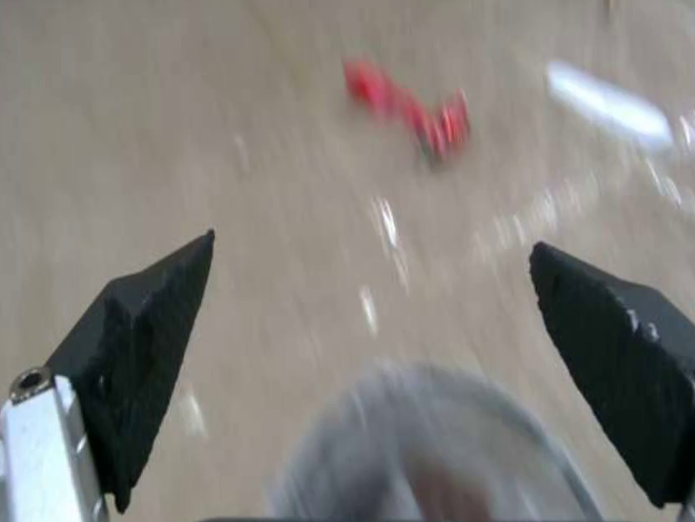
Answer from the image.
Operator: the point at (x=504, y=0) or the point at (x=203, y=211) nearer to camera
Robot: point at (x=203, y=211)
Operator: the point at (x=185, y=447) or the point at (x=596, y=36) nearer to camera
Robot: point at (x=185, y=447)
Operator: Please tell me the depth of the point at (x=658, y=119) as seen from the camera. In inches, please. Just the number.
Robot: 35.5
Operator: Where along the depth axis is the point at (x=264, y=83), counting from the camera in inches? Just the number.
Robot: 37.1
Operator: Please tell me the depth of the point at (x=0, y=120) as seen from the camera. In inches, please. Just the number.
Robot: 33.8
